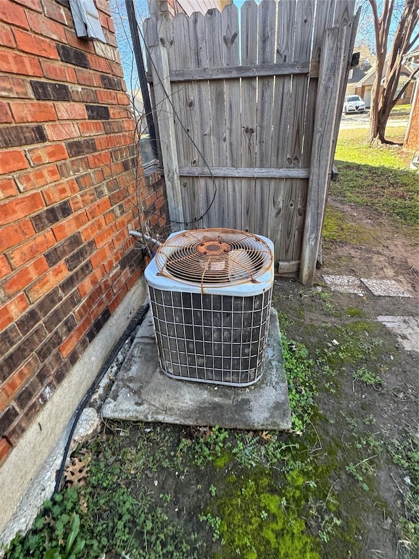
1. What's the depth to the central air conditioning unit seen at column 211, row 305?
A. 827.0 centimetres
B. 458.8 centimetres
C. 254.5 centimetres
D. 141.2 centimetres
D. 141.2 centimetres
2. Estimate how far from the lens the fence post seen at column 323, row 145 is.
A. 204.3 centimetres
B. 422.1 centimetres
A. 204.3 centimetres
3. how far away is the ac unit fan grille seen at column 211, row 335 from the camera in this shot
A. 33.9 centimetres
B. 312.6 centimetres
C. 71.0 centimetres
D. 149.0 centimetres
D. 149.0 centimetres
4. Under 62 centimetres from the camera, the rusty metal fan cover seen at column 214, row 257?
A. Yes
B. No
B. No
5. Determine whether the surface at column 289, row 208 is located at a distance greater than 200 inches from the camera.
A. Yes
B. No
B. No
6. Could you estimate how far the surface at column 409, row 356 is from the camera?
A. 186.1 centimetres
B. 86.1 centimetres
A. 186.1 centimetres
